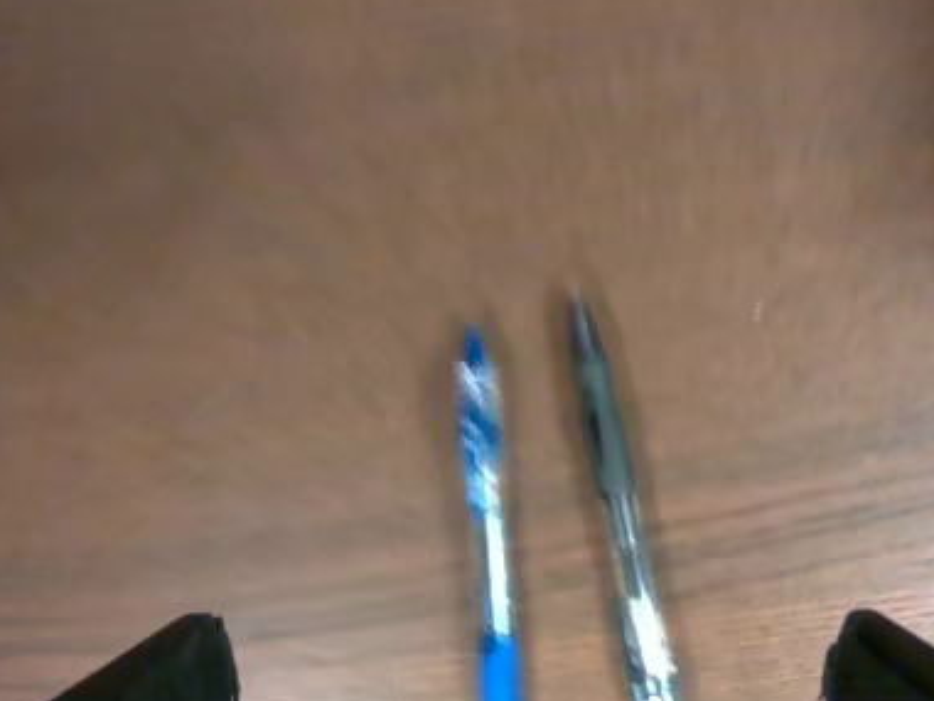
- Which piece, left or right, would the blue pen near (x=480, y=409) land in if the picture were sliced top to bottom at a point between the grey pen near (x=645, y=630) and the blue pen near (x=480, y=409)?
= left
- Suppose the picture is shown in a mirror. Does the grey pen near (x=645, y=630) then appear on the right?
= no
